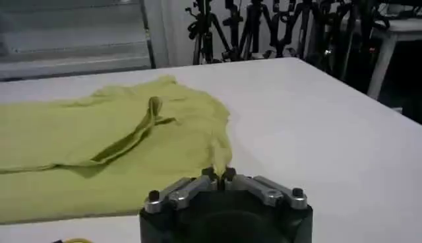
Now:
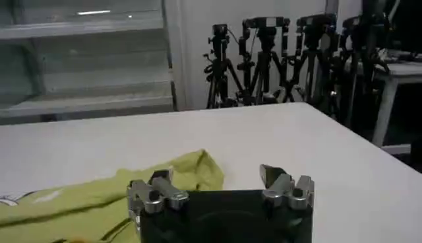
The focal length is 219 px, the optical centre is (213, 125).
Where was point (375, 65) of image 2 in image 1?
[375, 20]
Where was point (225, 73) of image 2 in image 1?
[209, 29]
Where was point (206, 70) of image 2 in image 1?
[189, 28]
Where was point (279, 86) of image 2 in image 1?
[270, 46]
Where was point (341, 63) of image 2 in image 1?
[338, 19]
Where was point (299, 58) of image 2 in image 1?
[292, 14]
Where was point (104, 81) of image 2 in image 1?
[75, 42]
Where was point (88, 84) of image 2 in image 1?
[56, 46]
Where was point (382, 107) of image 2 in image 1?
[377, 68]
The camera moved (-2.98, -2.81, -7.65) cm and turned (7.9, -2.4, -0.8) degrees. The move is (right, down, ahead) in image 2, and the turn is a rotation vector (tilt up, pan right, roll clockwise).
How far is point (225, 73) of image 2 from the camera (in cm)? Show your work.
Match in image 1: (209, 29)
Lens distortion: small
Corrected for the turn = (209, 29) rotated by (-7.9, 2.4, 0.8) degrees = (219, 63)
Shift in y = 63 − 73 = -10 px
Pixels from centre = 63 − 125 = -62 px
Depth = (focal length × move down − pixels from centre × move ahead) ÷ shift = (219 × (-2.81) − (-62) × (-7.65)) ÷ (-10) = (-615.39 − 474.3) ÷ (-10) = -1089.69 ÷ (-10) = 109.0 cm
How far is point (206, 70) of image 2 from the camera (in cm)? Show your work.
Match in image 1: (189, 28)
Lens distortion: small
Corrected for the turn = (189, 28) rotated by (-7.9, 2.4, 0.8) degrees = (200, 62)
Shift in y = 62 − 70 = -8 px, too small to triangulate
Estimated depth ≈ 133.9 cm
